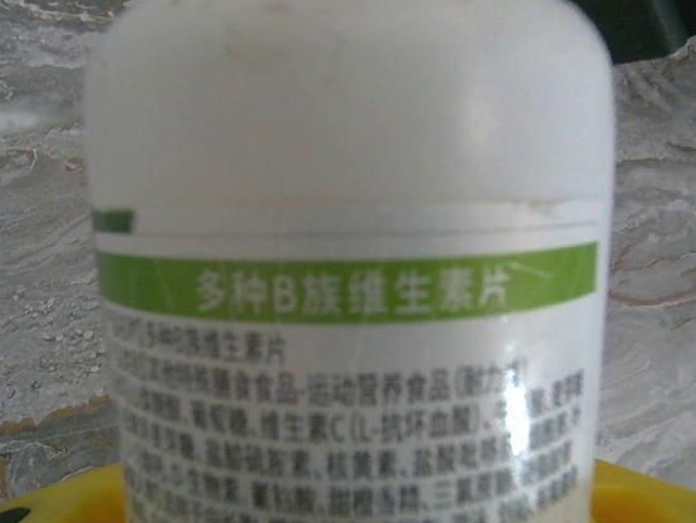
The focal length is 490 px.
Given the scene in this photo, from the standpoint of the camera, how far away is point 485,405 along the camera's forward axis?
44 mm

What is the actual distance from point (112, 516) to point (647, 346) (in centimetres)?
20.2

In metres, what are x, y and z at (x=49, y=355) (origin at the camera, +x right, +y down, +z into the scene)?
(-0.105, 0.033, 0.173)

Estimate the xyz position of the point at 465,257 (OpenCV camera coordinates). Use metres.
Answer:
(0.010, 0.000, 0.043)

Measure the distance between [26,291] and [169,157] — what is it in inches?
6.81

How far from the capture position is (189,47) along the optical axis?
0.044 metres

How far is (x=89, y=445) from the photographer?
160 mm

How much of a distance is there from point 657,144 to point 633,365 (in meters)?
0.128

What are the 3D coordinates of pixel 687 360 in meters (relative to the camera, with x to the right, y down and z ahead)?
(0.140, 0.041, 0.196)

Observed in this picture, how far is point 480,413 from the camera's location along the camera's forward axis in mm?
44

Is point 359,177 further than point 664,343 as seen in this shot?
No

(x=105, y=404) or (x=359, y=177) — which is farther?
(x=105, y=404)

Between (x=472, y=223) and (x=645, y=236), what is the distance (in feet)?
0.726

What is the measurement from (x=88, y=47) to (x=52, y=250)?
4.45 inches

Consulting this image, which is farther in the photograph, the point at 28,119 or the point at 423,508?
the point at 28,119

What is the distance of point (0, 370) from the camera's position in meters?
0.169

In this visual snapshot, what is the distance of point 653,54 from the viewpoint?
131 millimetres

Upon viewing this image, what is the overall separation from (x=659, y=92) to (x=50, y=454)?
0.333m

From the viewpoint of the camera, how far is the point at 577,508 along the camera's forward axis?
0.053 metres

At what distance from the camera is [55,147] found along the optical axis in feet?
0.702

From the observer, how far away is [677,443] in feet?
0.588

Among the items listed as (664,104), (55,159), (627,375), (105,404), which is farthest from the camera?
(664,104)

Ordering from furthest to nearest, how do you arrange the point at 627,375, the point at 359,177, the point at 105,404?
the point at 627,375
the point at 105,404
the point at 359,177
